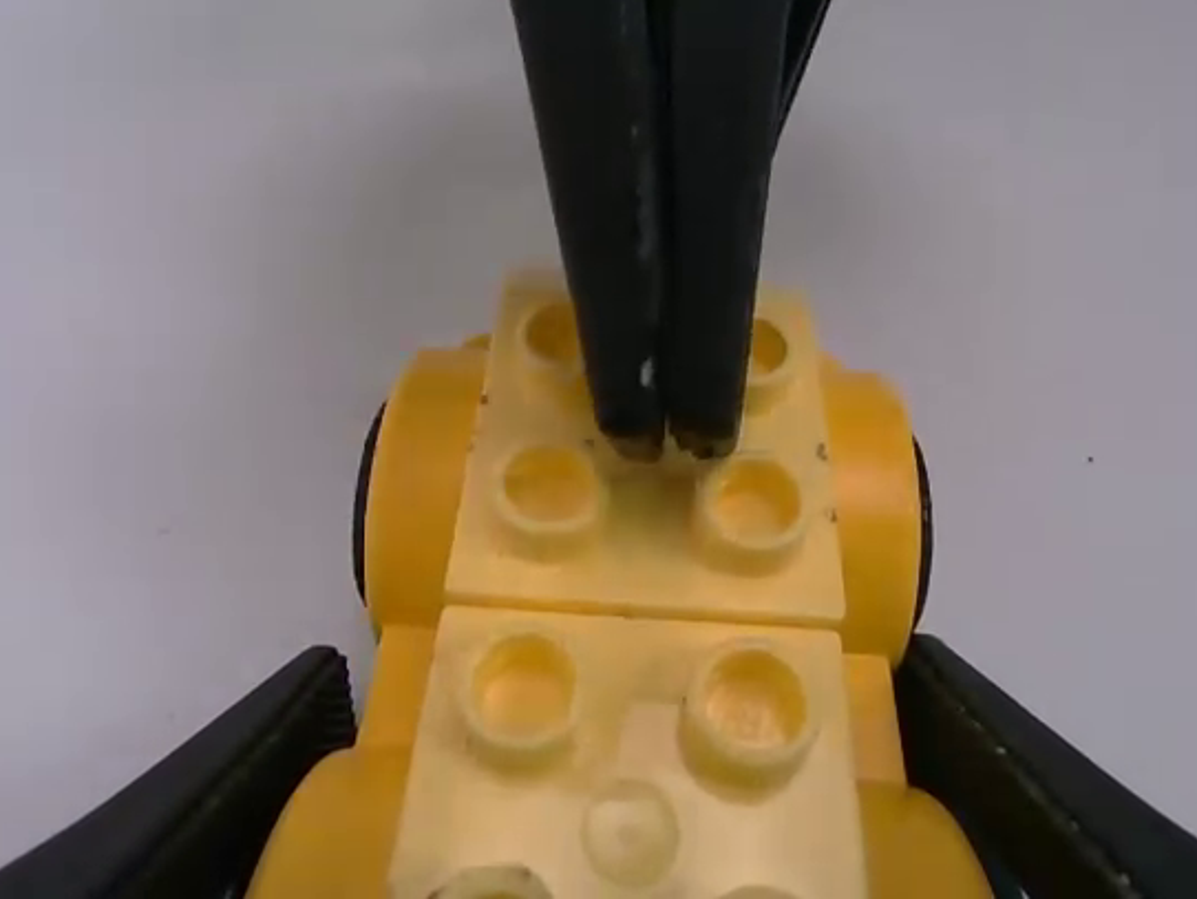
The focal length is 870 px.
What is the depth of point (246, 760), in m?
0.07
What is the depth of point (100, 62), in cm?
18.6
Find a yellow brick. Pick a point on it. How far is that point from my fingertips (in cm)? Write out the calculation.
Where the fingertips would meet: pixel (617, 690), depth ≈ 9.5 cm
Yellow brick: pixel (601, 754), depth ≈ 6.0 cm
Forward = object depth − fingertip depth = 6.0 − 9.5 = -3.5 cm
Right of the fingertips ≈ -0.1 cm
Down from the fingertips ≈ -0.8 cm
Total distance = √(forward² + right² + down²) = √((-3.5)² + (-0.1)² + (-0.8)²) = 3.6 cm
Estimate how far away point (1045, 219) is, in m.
0.16
